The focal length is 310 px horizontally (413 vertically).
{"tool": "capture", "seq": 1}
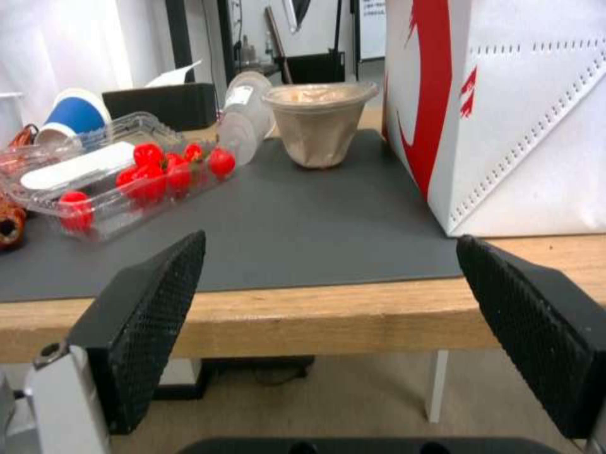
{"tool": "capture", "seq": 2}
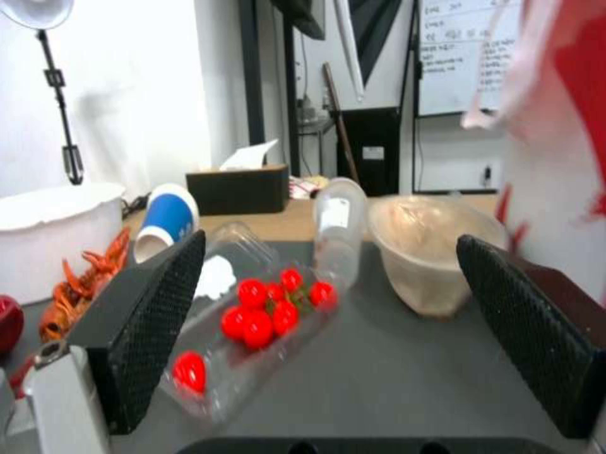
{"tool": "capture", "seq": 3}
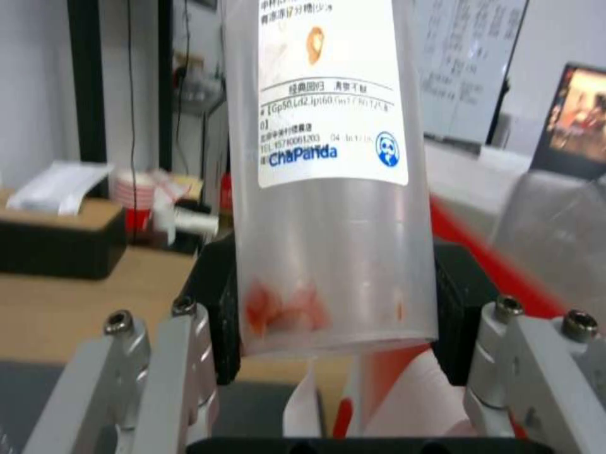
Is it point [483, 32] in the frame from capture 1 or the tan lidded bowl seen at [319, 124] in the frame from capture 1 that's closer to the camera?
That's point [483, 32] in the frame from capture 1.
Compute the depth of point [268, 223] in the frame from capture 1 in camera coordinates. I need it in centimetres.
28.0 cm or so.
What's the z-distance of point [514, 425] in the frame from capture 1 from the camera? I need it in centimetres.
It's roughly 97.6 cm from the lens.
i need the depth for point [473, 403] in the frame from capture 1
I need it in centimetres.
About 103.3 cm.
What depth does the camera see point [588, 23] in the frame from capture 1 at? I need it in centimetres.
Depth: 17.8 cm.
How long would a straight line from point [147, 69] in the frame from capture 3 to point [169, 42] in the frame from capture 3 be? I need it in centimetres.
I get 11.2 cm.
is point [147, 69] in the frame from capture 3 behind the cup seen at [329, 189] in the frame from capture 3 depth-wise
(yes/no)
yes
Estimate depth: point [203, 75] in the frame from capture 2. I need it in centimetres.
About 77.0 cm from the camera.
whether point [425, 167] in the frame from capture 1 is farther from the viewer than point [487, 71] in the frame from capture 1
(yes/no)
yes
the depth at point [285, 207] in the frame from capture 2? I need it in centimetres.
Roughly 73.1 cm.
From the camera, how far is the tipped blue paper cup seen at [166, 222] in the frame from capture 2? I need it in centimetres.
The tipped blue paper cup seen at [166, 222] in the frame from capture 2 sits about 48.6 cm away.
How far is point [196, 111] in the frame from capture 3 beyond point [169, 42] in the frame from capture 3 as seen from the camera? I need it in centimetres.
It's 45.6 cm farther away.
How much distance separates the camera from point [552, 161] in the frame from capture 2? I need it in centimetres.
25.7 cm, roughly.
